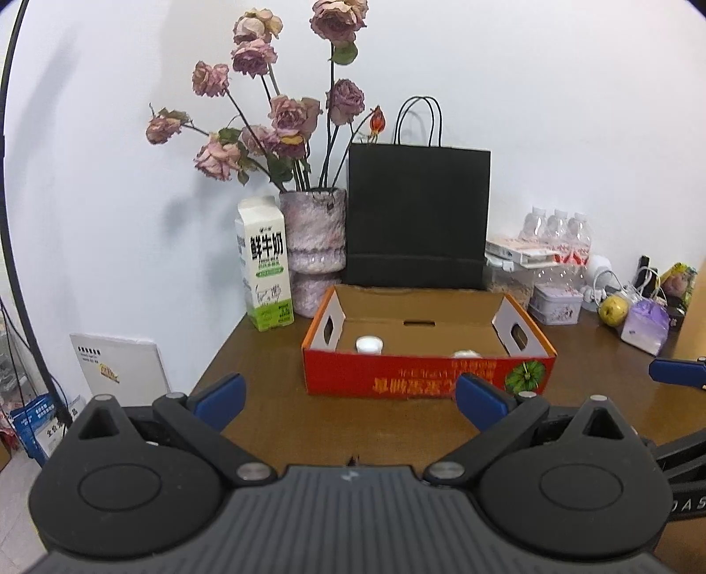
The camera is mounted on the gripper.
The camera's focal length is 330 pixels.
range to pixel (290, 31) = 20.6 inches
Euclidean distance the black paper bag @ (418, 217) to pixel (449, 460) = 21.0 inches
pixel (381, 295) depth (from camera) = 23.3 inches
